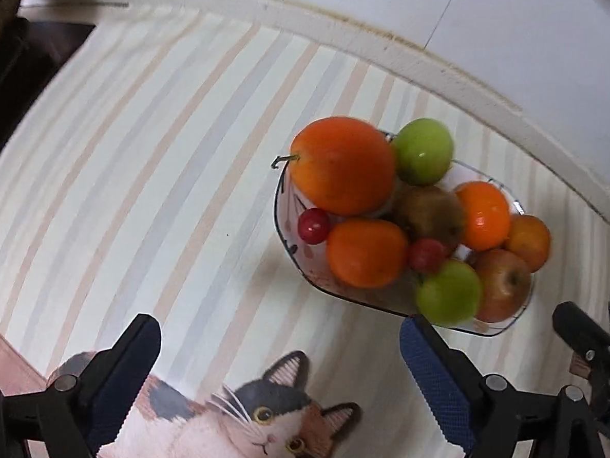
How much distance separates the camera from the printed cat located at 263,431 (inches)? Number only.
8.7
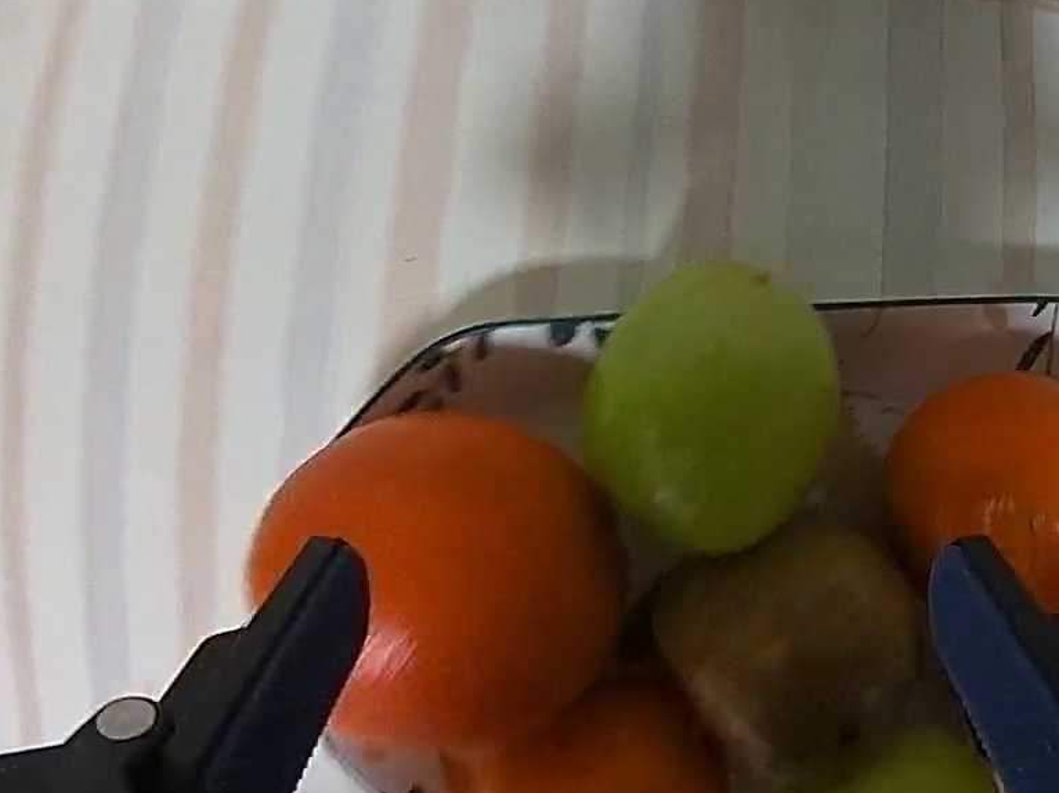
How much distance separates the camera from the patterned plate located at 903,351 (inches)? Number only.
8.4
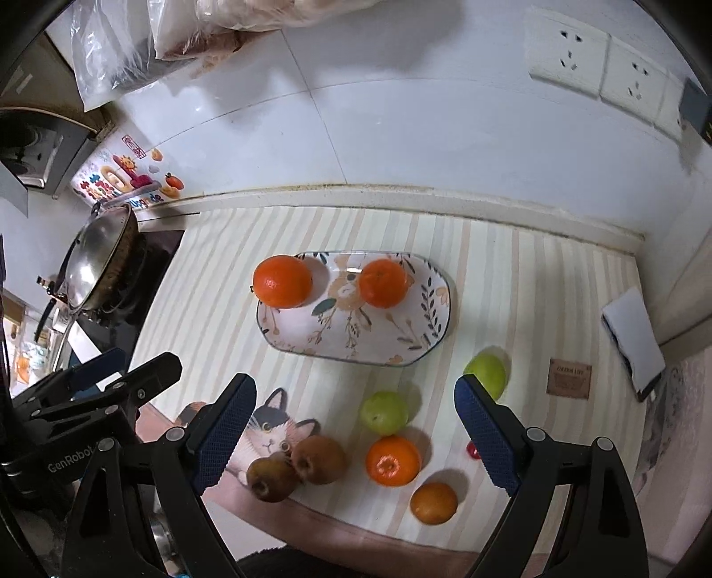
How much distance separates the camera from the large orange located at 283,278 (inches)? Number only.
13.9
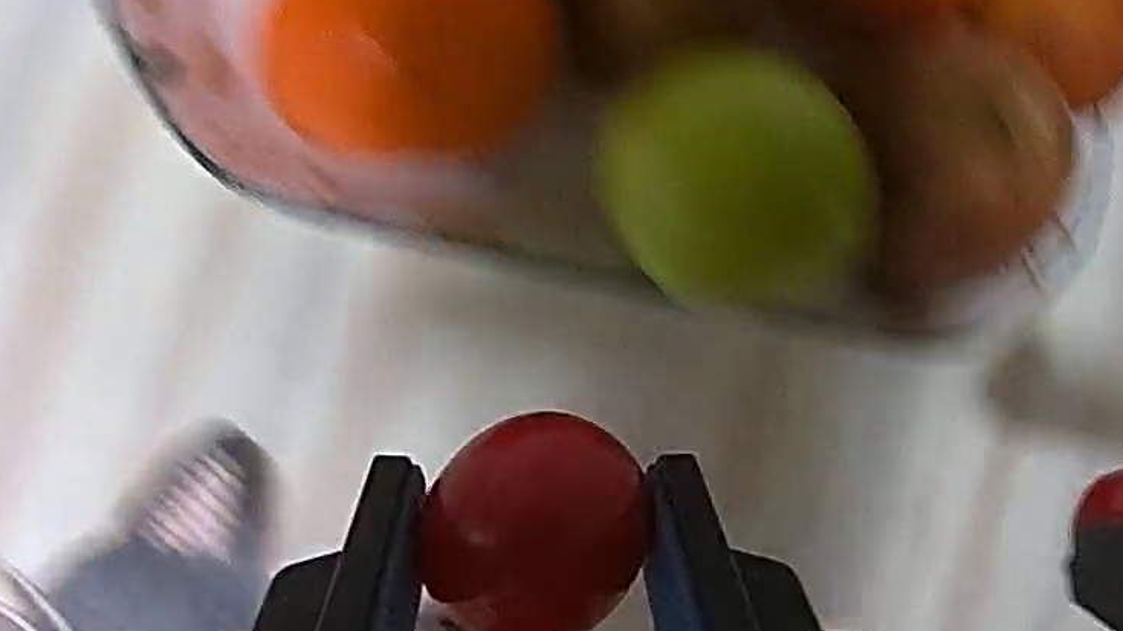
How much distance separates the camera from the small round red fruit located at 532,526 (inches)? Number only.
4.2
